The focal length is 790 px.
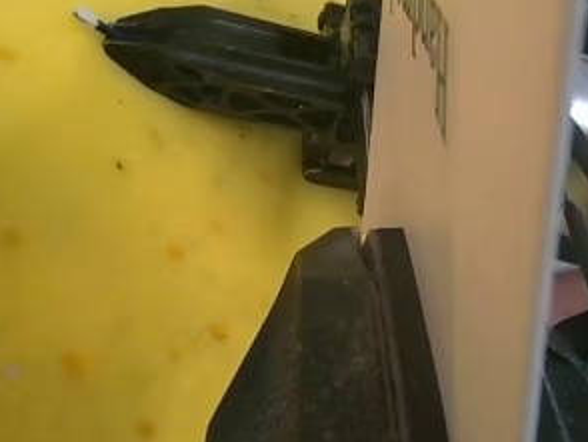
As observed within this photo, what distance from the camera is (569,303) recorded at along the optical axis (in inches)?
9.68

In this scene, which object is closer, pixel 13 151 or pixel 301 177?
pixel 13 151

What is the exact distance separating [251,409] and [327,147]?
7.16 inches

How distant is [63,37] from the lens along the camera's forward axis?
218mm

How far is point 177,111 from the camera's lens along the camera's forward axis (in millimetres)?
230

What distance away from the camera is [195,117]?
0.763 feet

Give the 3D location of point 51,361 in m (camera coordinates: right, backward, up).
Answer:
(-0.050, -0.164, -0.029)

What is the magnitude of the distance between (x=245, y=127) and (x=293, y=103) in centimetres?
1.8

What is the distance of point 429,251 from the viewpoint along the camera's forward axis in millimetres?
69

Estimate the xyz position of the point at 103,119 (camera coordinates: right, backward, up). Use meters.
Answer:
(-0.050, -0.210, 0.027)

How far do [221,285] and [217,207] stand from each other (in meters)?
0.024

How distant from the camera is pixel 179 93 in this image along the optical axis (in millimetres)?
229

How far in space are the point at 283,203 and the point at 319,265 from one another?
0.156 m

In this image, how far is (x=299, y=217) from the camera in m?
0.235

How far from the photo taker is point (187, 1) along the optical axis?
265 mm

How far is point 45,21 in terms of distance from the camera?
217 millimetres

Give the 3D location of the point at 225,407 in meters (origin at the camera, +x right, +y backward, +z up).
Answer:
(-0.006, -0.068, -0.016)

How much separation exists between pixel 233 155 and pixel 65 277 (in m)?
0.073

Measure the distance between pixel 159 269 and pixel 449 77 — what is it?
14.0cm
